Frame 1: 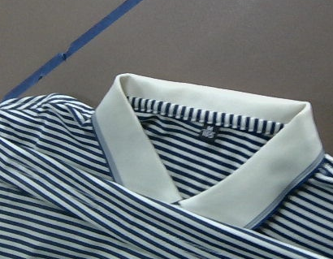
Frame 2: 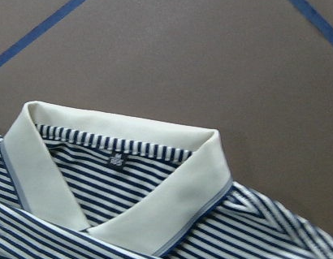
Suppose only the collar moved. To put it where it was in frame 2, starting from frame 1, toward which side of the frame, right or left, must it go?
left
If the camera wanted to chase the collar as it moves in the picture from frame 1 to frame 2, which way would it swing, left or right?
left
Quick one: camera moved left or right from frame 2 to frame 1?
left
